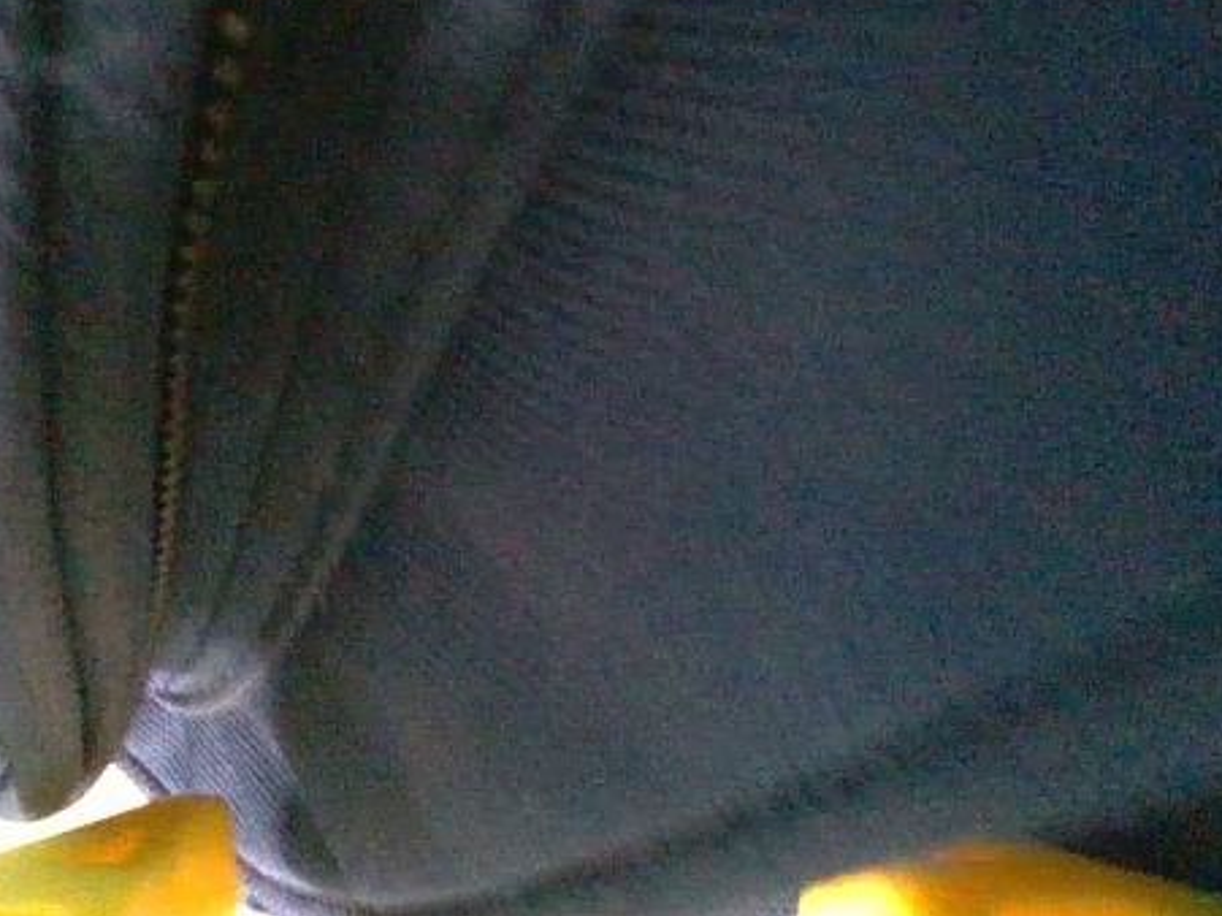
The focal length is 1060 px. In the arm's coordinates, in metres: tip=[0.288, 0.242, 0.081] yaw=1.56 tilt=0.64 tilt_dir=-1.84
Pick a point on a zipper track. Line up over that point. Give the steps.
Zipper track: at (234, 50)
Where the gripper would land: (535, 828)
Gap right in the picture ≈ -0.009 m
Gap up in the picture ≈ 0.066 m
Picture right, in the arm's axes = (cos(yaw), sin(yaw)) = (cos(1.56), sin(1.56)) = (0.011, 1.000)
Picture up, in the arm's axes = (-sin(yaw), cos(yaw)) = (-1.000, 0.011)
Move = gap right × picture right + gap up × picture up = -0.009 × (0.011, 1.000) + 0.066 × (-1.000, 0.011) = (-0.066, -0.008) m
Target = tip + move = (0.288, 0.242) + (-0.066, -0.008) = (0.222, 0.234) m
Length of the move = √((-0.066)² + (-0.008)²) = 0.066 m
Lined up to begin with (within 0.02 m)? 0.066 ≥ 0.02, so no
